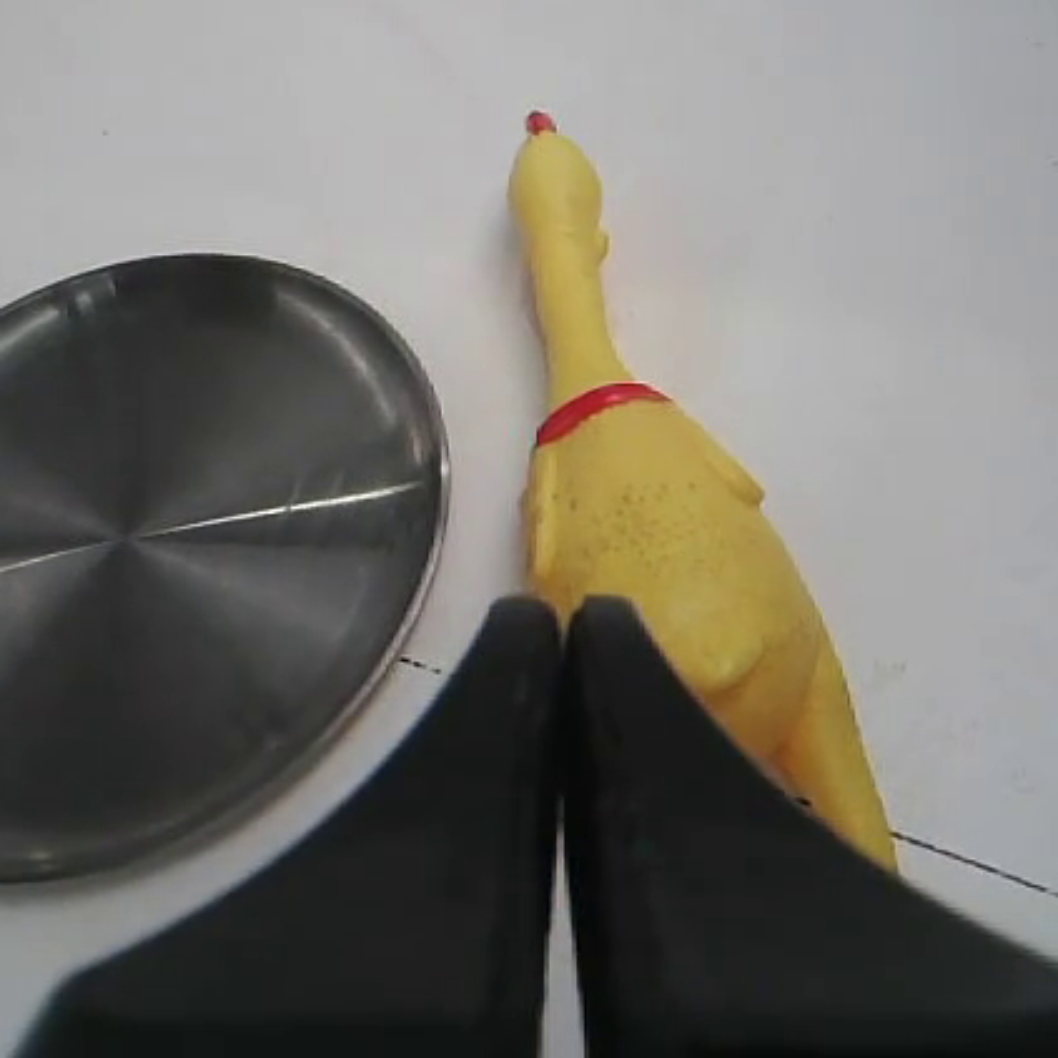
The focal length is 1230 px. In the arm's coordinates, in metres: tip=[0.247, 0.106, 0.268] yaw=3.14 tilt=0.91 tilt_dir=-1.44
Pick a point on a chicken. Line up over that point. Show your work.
Chicken: at (650, 512)
Spot straight below the gripper: (687, 1023)
Offset right in the picture: about 0.000 m
Offset up in the picture: about 0.132 m
Picture right, in the arm's axes = (cos(yaw), sin(yaw)) = (cos(3.14), sin(3.14)) = (-1.000, 0.002)
Picture up, in the arm's axes = (-sin(yaw), cos(yaw)) = (-0.002, -1.000)
Move = offset right * picture right + offset up * picture up = 0.000 * (-1.000, 0.002) + 0.132 * (-0.002, -1.000) = (0.000, -0.132) m
Target = tip + move = (0.247, 0.106) + (0.000, -0.132) = (0.247, -0.026) m
Length of the move = sqrt(0.000^2 + (-0.132)^2) = 0.132 m
Already lined up (within 0.02 m)? 0.132 >= 0.02, so no
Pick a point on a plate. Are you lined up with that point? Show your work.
Plate: at (96, 560)
Spot straight below the gripper: (687, 1023)
Offset right in the picture: about -0.216 m
Offset up in the picture: about 0.161 m
Picture right, in the arm's axes = (cos(yaw), sin(yaw)) = (cos(3.14), sin(3.14)) = (-1.000, 0.002)
Picture up, in the arm's axes = (-sin(yaw), cos(yaw)) = (-0.002, -1.000)
Move = offset right * picture right + offset up * picture up = -0.216 * (-1.000, 0.002) + 0.161 * (-0.002, -1.000) = (0.216, -0.161) m
Target = tip + move = (0.247, 0.106) + (0.216, -0.161) = (0.463, -0.055) m
Length of the move = sqrt(0.216^2 + (-0.161)^2) = 0.269 m
Lined up (within 0.02 m)? 0.269 >= 0.02, so no
